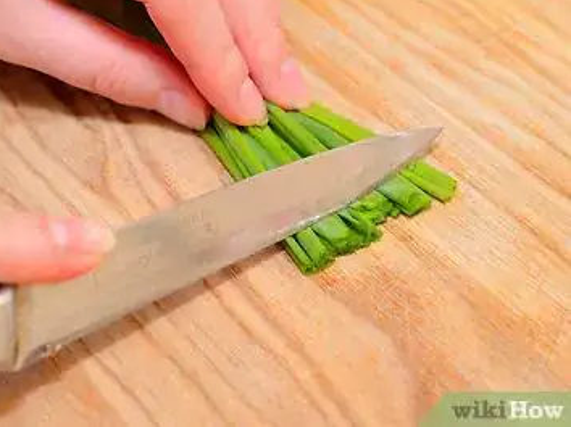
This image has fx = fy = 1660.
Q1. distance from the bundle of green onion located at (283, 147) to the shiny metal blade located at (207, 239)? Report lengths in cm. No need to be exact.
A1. Around 5 centimeters

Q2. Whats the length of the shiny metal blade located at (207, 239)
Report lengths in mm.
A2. Around 108 millimeters

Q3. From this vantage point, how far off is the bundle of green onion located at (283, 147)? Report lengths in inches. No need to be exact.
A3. Around 17 inches

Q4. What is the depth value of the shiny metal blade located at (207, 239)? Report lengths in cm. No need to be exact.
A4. Around 39 centimeters

